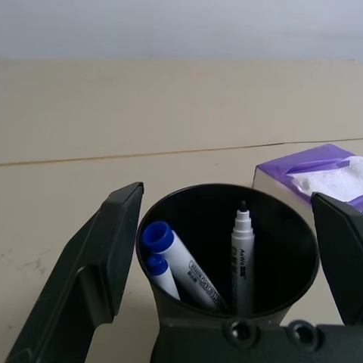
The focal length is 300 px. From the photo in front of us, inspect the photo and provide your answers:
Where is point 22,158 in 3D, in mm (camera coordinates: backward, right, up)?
(-405, -208, 29)

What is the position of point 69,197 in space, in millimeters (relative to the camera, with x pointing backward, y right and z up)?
(-341, -124, -18)

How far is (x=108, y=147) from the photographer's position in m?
0.437

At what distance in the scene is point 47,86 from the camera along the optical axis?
0.651 m

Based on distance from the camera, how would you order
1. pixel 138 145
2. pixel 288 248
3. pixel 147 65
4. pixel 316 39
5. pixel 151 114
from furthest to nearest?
pixel 316 39
pixel 147 65
pixel 151 114
pixel 138 145
pixel 288 248

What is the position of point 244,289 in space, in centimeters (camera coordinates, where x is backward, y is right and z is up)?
(-13.6, 2.9, -5.0)

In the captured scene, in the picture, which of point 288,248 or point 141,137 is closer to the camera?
point 288,248

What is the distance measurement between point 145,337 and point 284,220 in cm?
14.0

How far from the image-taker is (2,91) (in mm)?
620

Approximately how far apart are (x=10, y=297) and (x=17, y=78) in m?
0.591

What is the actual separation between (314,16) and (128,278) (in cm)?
106.5

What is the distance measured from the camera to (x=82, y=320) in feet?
0.256

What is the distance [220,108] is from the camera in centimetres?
55.9

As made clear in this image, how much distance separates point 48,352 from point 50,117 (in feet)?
1.686

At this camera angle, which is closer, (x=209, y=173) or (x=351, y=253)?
(x=351, y=253)

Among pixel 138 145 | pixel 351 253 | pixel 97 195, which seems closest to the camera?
pixel 351 253

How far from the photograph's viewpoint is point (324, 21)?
0.980 metres

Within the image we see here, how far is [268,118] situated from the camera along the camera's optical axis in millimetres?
526

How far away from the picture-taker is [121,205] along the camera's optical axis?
0.332ft

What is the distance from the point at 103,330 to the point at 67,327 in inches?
6.66

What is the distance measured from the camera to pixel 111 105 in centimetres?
56.6

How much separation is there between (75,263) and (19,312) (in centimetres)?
19.4

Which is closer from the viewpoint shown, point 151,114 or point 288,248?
point 288,248
